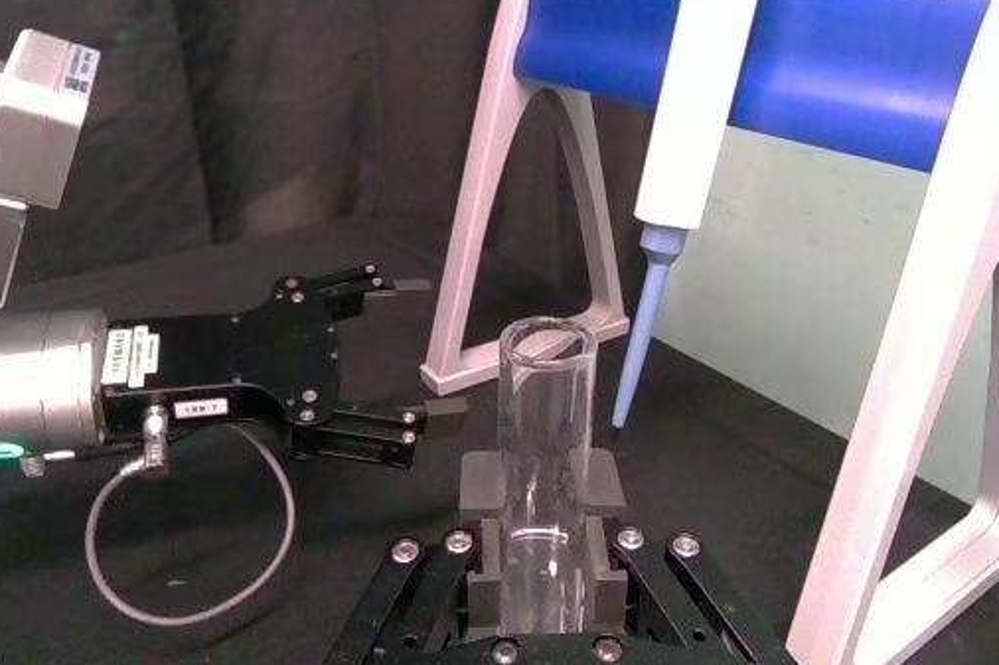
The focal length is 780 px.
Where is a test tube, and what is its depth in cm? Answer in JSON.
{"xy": [547, 352], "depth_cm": 14.0}
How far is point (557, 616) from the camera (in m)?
0.146
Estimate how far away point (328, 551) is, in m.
0.386
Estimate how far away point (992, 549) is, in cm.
36.0
